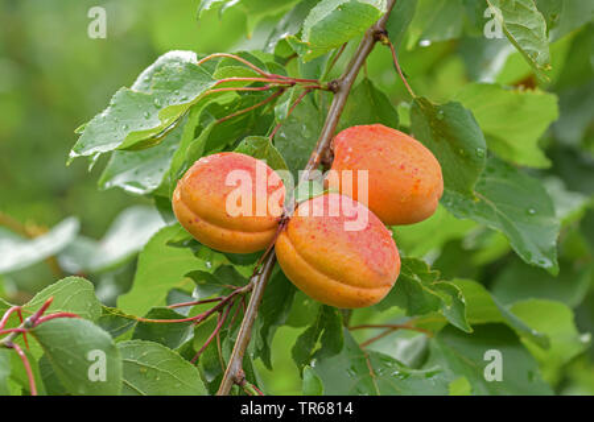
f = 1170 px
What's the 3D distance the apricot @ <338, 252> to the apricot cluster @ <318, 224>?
1.3 cm
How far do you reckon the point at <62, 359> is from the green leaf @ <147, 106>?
11.7 cm
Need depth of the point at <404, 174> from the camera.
47.2 cm
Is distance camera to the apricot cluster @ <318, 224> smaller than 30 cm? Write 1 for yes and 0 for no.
0
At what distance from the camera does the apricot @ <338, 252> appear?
44.7 cm
